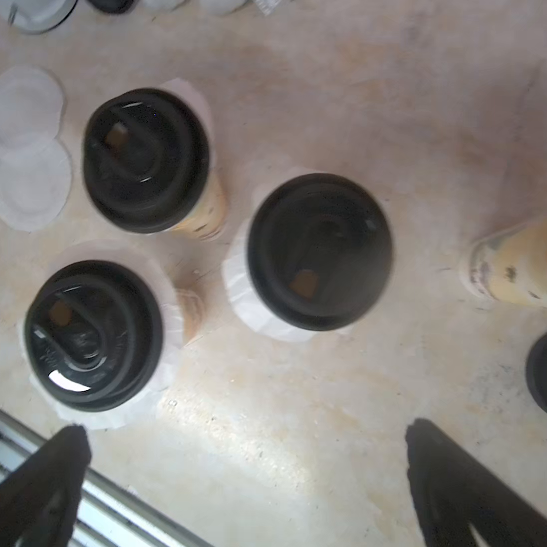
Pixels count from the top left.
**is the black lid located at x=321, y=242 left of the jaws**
no

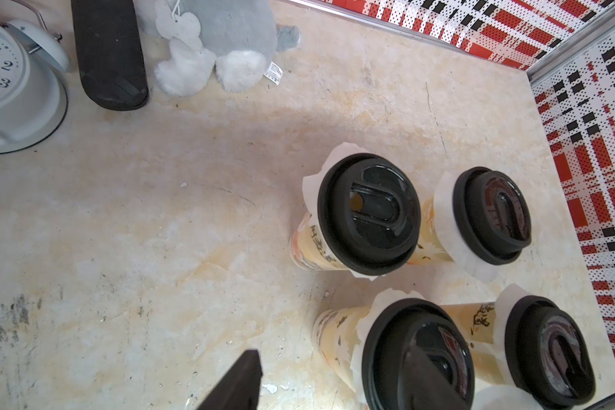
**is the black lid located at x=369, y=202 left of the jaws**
no

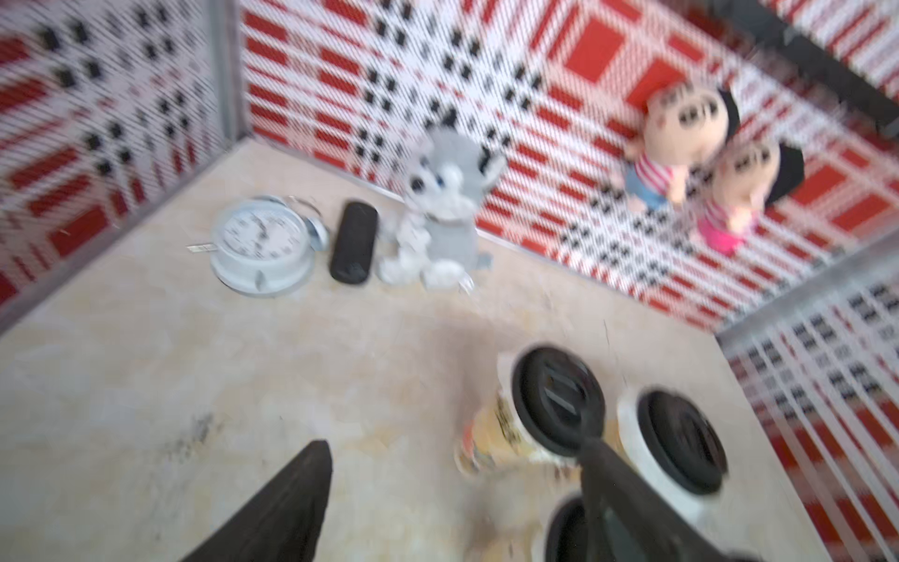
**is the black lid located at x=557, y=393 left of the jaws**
no

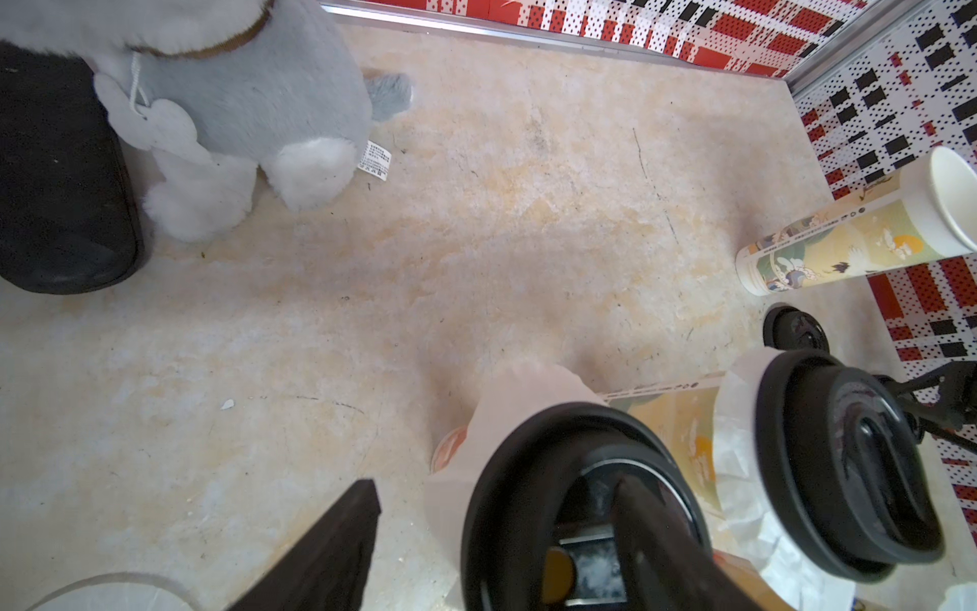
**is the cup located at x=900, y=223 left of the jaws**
no

